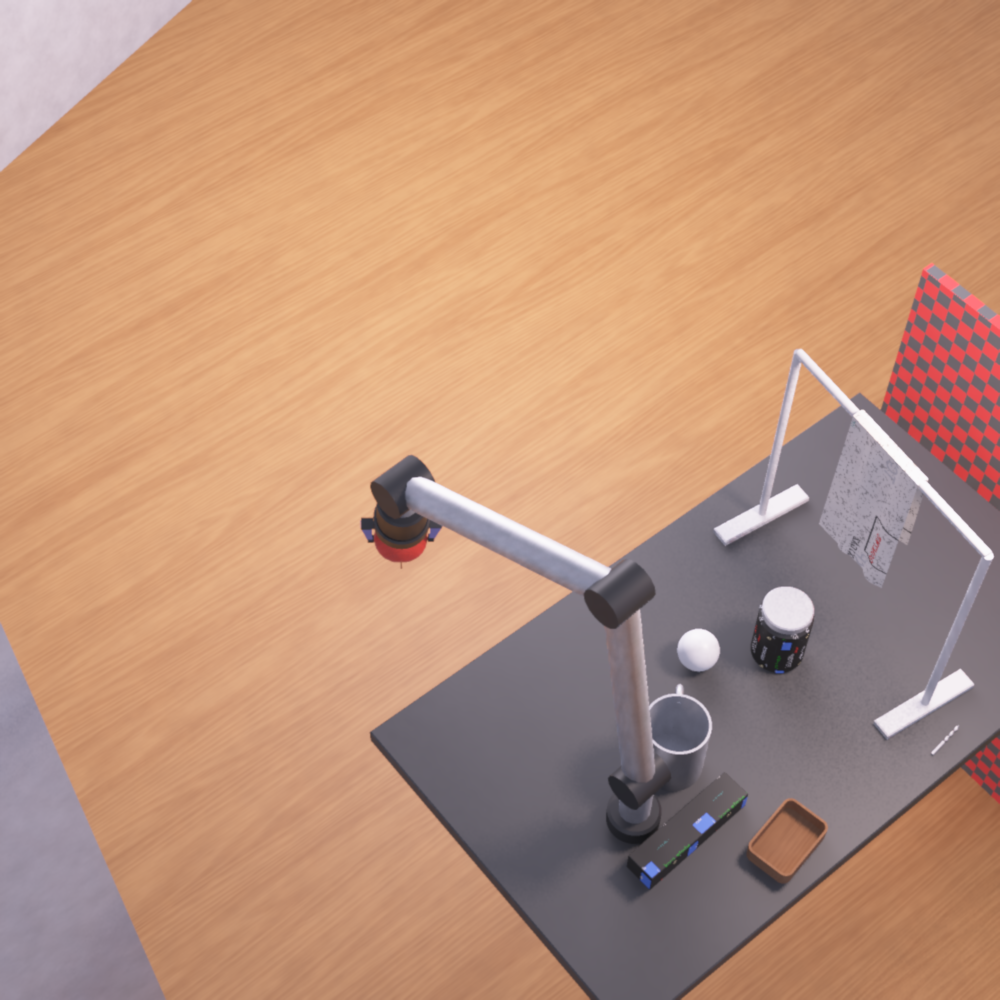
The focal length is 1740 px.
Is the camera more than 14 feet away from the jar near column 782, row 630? no
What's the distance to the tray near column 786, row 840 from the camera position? 7.8 feet
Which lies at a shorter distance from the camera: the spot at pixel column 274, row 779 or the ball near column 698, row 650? the ball near column 698, row 650
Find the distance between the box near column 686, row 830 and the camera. 7.7 feet
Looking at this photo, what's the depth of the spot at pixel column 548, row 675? 8.3 feet
